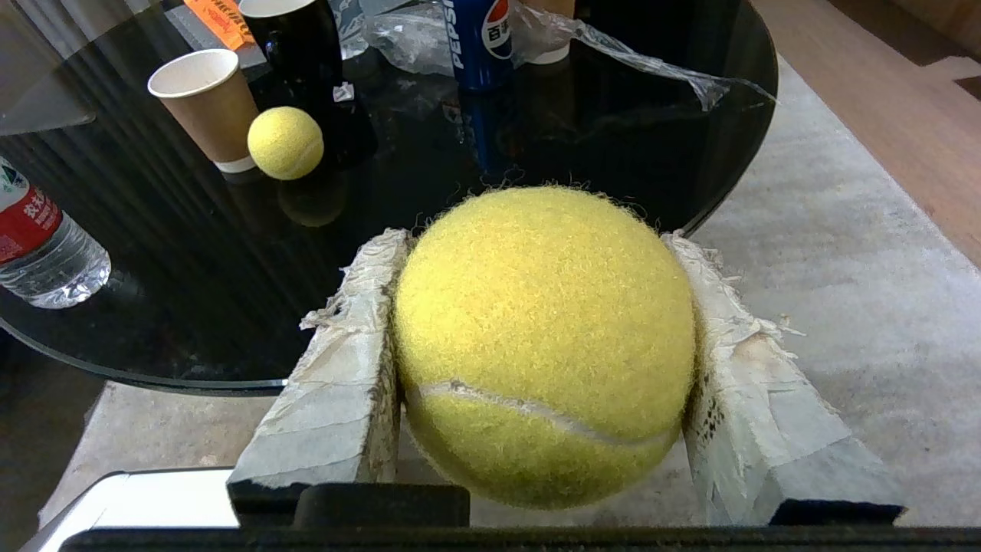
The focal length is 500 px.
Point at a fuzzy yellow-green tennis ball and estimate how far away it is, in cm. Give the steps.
Position in the image: (284, 131)
Endpoints: (285, 106), (285, 179)
Span in the image = 179 - 106 = 73 px
Actual span ≈ 6.5 cm
Distance from the camera = focal length * actual span / span in the image = 500 * 6.5 / 73 = 44.5 cm
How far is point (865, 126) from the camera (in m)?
1.076
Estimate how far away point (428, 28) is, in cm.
55.5
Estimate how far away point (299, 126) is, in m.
0.443
